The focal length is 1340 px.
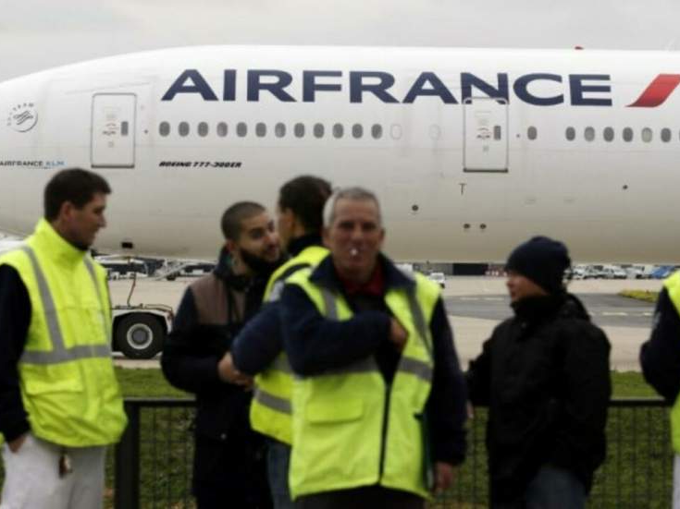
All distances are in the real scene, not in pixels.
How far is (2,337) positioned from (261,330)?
1269 mm

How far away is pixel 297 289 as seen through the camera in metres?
5.15

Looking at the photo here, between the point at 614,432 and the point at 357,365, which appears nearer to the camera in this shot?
the point at 357,365

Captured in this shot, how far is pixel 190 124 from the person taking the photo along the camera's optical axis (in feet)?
62.0

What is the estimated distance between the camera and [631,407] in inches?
304

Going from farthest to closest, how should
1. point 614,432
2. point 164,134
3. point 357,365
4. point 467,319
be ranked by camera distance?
1. point 467,319
2. point 164,134
3. point 614,432
4. point 357,365

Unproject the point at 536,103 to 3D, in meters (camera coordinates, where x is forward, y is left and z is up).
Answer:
(19.46, -2.85, 2.19)

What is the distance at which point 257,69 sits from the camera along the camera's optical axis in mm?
19209

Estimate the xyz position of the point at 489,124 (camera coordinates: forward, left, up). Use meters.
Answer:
(19.28, -2.16, 1.88)

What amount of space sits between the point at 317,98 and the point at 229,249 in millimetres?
12878

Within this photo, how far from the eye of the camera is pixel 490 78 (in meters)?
19.6

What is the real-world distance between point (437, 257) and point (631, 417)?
12.7 meters

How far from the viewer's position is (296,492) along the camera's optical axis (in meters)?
5.22

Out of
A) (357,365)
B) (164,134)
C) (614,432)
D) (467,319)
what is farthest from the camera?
(467,319)

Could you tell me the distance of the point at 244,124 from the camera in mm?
18942

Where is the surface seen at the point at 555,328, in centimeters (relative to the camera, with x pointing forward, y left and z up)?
(588, -94, -32)

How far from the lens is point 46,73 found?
1970cm

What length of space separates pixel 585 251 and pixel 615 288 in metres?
44.2

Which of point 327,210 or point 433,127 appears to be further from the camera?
point 433,127

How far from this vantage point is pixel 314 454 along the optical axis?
16.9 ft

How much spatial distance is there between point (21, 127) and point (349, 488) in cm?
1489

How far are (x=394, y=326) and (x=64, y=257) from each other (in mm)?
1899

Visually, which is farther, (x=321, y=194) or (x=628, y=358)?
(x=628, y=358)
